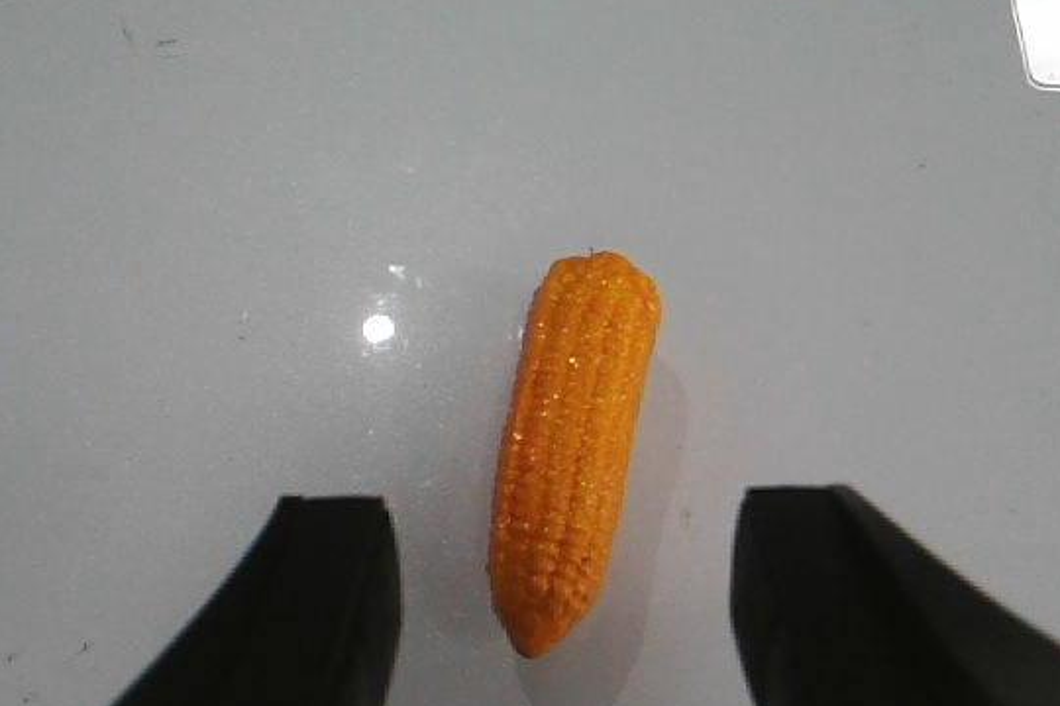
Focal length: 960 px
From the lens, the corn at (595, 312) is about 32.3 cm away.
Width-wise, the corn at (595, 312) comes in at 4.1 cm.
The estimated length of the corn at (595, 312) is 13.5 cm.
